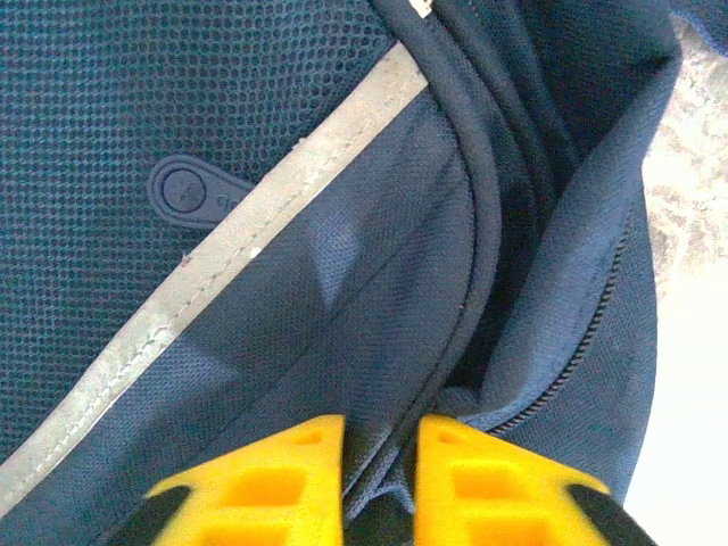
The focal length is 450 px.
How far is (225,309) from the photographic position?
0.314 feet

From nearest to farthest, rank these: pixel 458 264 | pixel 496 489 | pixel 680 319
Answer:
1. pixel 496 489
2. pixel 458 264
3. pixel 680 319

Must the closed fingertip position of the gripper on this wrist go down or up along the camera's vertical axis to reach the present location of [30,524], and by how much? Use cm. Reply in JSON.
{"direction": "down", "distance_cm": 2.5}

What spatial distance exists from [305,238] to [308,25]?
1.61 inches

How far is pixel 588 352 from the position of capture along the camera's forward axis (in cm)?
10.8

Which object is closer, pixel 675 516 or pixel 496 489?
pixel 496 489

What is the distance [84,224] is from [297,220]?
1.88 inches

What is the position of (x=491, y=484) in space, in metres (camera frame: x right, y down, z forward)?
(0.020, 0.034, 0.071)

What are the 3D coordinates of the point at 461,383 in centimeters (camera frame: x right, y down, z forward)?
(2.0, 2.4, 9.6)

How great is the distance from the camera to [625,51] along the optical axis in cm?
9.5

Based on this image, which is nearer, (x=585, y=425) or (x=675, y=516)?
(x=585, y=425)

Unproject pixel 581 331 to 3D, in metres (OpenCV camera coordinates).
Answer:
(0.048, 0.013, 0.100)

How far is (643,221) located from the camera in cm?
12.6

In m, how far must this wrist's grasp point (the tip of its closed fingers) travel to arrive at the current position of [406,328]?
0.025

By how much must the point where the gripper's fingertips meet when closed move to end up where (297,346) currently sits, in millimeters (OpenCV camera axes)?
(-18, -19, 8)

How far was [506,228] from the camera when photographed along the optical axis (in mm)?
102

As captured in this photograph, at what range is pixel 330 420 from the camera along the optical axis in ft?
0.281

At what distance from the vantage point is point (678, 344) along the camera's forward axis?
0.445 ft

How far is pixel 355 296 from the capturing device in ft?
0.324

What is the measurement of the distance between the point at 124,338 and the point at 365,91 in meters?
0.074

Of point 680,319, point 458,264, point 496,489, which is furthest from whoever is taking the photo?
point 680,319

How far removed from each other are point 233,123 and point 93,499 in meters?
0.094

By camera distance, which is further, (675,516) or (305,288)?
(675,516)

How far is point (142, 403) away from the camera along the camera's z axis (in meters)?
0.100

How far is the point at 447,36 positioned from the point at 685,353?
117mm

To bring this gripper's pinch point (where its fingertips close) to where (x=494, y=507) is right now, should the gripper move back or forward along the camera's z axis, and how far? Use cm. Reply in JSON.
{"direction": "back", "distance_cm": 3.5}
